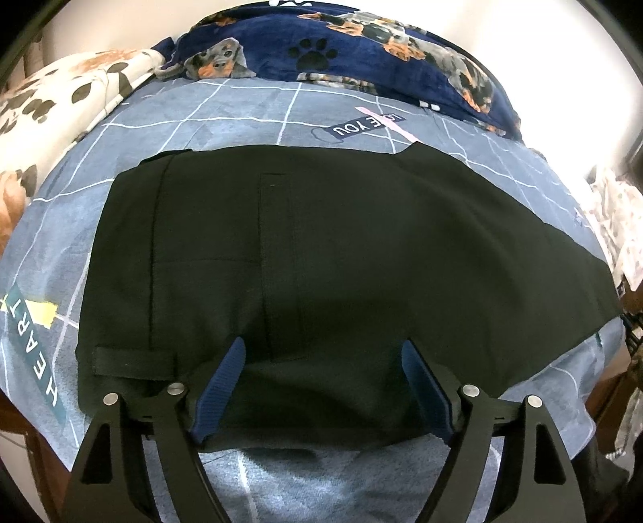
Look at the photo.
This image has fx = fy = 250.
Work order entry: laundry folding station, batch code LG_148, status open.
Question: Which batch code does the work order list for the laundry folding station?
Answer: The batch code listed is LG_148.

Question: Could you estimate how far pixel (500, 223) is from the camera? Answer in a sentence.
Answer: That's 0.174 meters.

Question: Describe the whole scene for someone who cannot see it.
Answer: A dark garment lies folded on a blue-grey sheet with white lines and printed lettering. Fabric with dog and paw print designs lies around the far edge and to the left. Two dark gripper jaws with blue pads reach in from the near edge.

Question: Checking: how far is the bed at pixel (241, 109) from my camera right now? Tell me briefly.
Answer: 0.244 meters from the camera.

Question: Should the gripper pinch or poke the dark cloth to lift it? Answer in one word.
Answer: Pinch

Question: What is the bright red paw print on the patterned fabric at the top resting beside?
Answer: The paw print is black, beside a dog's face.

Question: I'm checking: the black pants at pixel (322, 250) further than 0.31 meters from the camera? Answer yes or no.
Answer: No.

